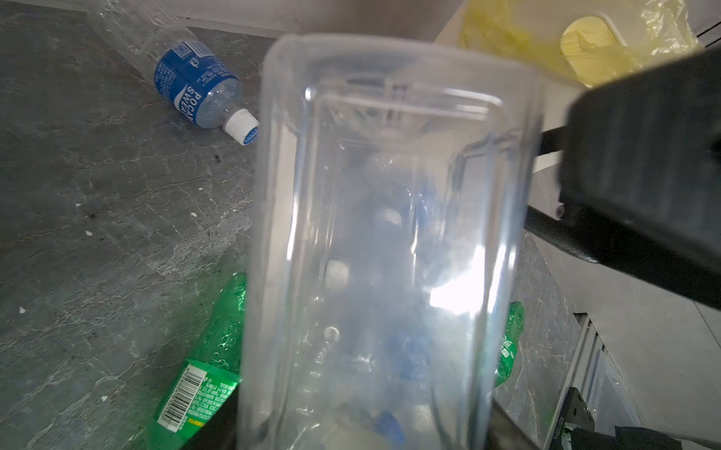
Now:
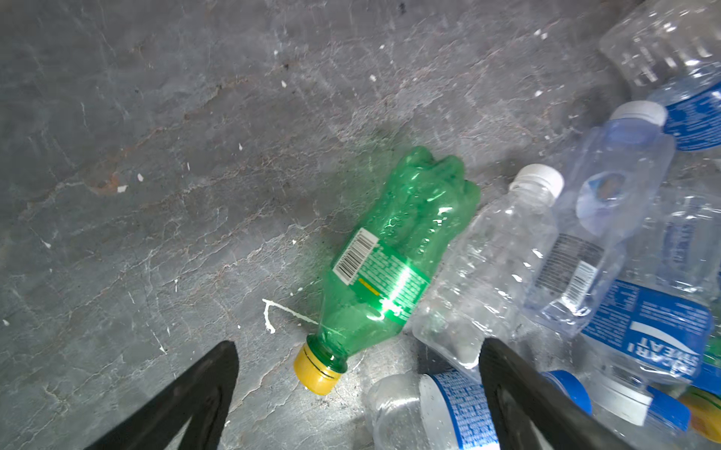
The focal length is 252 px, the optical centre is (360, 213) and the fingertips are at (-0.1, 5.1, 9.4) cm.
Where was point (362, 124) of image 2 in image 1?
[186, 255]
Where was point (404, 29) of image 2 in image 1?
[220, 173]
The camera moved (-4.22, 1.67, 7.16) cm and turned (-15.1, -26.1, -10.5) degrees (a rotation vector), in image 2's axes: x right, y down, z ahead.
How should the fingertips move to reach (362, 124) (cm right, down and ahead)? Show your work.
In image 1: (186, 255)
Lens distortion: small, but non-square pixels can throw off triangulation
Depth: about 20.7 cm
Right of the camera: about 0.2 cm
Down from the camera: about -6.8 cm
Offset = (right, down, depth) - fingertips = (0.2, -6.8, 20.7) - (-0.1, 5.1, 9.4) = (0.3, -11.9, 11.3) cm
Between the fingers? no
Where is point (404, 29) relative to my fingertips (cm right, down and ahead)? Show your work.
In image 1: (220, 173)
Lens distortion: small, but non-square pixels can throw off triangulation
Depth: about 21.5 cm
Right of the camera: about 3.8 cm
Down from the camera: about -14.6 cm
Offset = (right, down, depth) - fingertips = (3.8, -14.6, 21.5) - (-0.1, 5.1, 9.4) = (3.9, -19.7, 12.1) cm
Between the fingers? no
